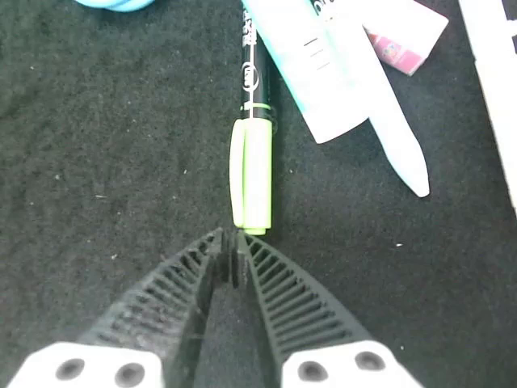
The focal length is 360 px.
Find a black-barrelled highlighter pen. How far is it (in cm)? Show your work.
Location: (252, 174)
Edges: (234, 121), (274, 122)
Size in the image = √((274 - 234)² + (122 - 121)²) = 40 px
True size ≈ 1.5 cm
Distance = focal length × true size / size in the image = 360 × 1.5 / 40 = 13.5 cm
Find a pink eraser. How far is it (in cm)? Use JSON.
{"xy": [406, 33], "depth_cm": 12.9}
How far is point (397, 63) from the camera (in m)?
0.138
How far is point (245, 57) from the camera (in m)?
0.139
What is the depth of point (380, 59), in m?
0.140
